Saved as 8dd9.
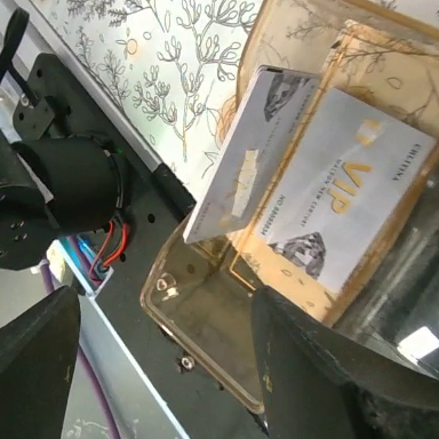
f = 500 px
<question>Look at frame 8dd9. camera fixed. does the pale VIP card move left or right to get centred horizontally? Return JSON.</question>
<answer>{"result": "left"}</answer>
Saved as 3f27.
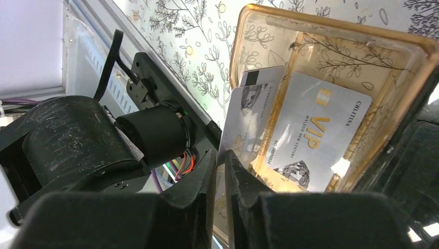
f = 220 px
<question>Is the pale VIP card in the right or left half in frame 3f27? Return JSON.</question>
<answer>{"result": "right"}</answer>
